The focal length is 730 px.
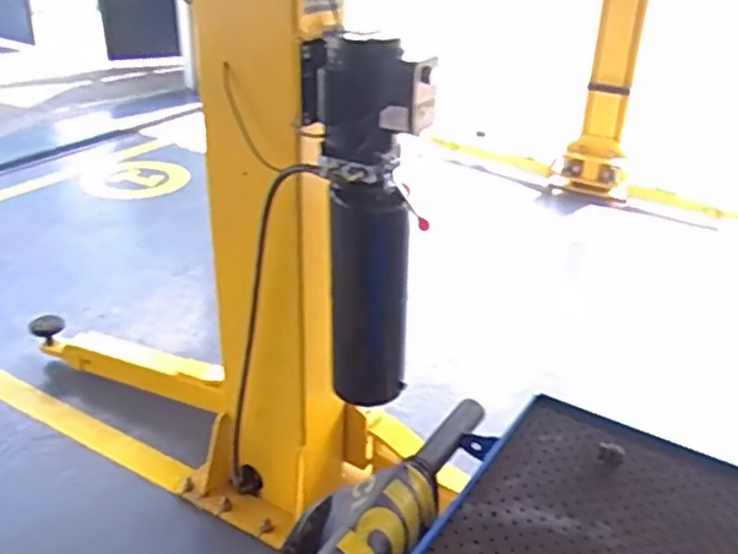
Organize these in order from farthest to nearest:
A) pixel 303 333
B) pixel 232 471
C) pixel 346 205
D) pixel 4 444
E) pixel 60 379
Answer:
pixel 60 379
pixel 4 444
pixel 232 471
pixel 303 333
pixel 346 205

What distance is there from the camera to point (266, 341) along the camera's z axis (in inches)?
76.16

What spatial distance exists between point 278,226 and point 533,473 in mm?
1040

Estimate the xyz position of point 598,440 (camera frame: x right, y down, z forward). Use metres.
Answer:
(0.274, 0.195, 0.872)

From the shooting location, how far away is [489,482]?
80.6 centimetres

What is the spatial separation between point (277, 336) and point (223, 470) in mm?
488

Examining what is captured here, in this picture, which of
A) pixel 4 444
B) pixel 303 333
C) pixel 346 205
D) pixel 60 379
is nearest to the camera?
pixel 346 205

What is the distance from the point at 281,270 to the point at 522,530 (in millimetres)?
1140

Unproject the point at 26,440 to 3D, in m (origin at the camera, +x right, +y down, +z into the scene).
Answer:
(-1.114, 0.532, 2.376)

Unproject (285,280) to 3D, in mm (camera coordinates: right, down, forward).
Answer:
(-209, 8, 1815)

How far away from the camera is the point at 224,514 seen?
213.2cm

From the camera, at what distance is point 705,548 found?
73.9cm

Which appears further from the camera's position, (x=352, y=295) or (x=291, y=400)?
(x=291, y=400)

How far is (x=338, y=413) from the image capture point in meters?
2.045

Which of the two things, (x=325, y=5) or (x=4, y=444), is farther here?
(x=4, y=444)

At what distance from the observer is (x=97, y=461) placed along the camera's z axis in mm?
2332

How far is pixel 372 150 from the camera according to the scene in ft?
4.988

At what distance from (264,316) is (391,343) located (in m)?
0.365

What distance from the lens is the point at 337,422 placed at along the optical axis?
2052 millimetres

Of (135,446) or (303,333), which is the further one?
(135,446)

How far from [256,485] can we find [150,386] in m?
0.628

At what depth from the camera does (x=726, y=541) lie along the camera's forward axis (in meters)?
0.747

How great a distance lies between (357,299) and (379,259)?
13.7cm
